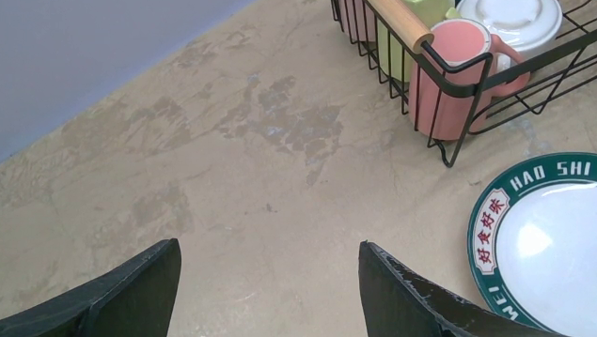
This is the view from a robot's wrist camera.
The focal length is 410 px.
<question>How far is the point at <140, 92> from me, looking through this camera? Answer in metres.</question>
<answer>0.623</answer>
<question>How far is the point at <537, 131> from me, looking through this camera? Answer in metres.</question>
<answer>0.450</answer>
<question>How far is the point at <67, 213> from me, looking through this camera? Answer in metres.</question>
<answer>0.544</answer>
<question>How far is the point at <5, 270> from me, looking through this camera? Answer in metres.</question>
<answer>0.522</answer>
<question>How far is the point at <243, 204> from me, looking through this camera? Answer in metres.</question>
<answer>0.490</answer>
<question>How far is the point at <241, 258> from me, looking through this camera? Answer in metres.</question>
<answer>0.457</answer>
